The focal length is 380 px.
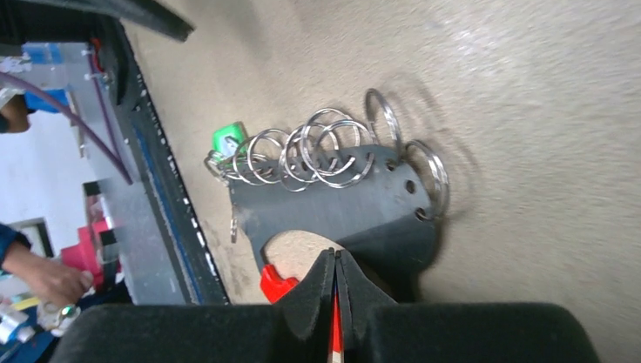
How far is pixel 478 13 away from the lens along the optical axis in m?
0.087

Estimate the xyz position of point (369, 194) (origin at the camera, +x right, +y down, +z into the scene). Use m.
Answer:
(0.017, 0.004, 0.131)

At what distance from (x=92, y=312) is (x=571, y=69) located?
0.089 meters

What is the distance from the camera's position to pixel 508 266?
0.096 m

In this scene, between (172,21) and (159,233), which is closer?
(172,21)

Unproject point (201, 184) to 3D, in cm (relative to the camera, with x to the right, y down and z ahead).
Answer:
(-8.7, 0.2, 28.3)

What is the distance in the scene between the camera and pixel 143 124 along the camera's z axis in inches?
14.74

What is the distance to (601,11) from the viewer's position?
6.8 centimetres

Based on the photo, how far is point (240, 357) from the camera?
1.25 inches

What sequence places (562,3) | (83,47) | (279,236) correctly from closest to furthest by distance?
1. (562,3)
2. (279,236)
3. (83,47)

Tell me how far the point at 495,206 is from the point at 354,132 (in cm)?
5.5

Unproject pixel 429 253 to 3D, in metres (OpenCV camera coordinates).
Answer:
(0.034, 0.022, 0.115)

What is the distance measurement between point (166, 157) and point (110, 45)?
0.470 feet

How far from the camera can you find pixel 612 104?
0.070 m

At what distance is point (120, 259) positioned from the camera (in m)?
0.784

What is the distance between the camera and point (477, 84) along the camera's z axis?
0.091 m

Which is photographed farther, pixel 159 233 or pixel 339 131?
pixel 159 233

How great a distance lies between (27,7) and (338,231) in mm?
403

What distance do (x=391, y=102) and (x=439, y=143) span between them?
0.069ft

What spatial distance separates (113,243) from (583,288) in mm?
834

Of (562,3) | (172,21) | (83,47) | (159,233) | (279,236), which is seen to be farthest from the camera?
(83,47)

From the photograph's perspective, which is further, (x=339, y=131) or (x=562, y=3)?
(x=339, y=131)

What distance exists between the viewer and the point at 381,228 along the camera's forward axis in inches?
5.11
